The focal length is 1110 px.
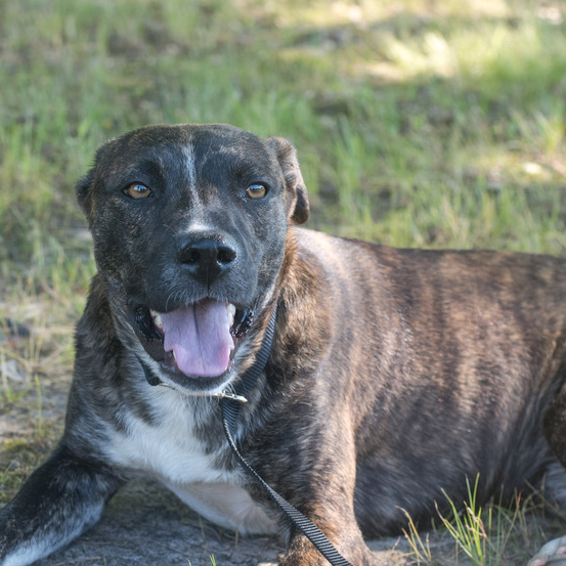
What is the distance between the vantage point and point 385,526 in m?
4.28

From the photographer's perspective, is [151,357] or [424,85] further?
[424,85]

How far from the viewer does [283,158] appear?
430 cm

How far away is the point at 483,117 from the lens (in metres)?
7.94

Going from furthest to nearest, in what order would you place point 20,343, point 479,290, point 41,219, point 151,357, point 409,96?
point 409,96 > point 41,219 > point 20,343 > point 479,290 > point 151,357

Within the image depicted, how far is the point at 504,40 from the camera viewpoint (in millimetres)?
8940

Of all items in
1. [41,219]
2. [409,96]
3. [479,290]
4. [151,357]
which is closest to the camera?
[151,357]

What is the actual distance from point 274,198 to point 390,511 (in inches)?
51.1

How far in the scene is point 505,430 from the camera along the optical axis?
4.46 metres

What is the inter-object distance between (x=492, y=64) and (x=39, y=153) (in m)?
3.54

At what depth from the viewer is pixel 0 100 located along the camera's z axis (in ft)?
26.0

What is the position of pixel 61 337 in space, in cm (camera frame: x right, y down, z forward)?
(-109, 27, 553)

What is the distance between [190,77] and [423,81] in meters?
1.78

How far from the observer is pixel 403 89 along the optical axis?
27.9 ft

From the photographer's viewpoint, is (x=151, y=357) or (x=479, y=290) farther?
(x=479, y=290)

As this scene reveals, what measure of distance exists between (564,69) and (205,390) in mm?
5721

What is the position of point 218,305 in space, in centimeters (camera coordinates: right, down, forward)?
(-21, 8, 372)

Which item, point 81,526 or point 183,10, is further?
point 183,10

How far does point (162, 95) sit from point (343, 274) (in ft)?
13.8

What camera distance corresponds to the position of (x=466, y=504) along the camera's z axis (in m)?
4.42

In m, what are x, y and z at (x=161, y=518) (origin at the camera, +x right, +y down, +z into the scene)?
(-0.48, 0.92, 4.34)

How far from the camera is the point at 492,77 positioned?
846cm

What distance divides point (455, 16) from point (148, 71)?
2.87 metres
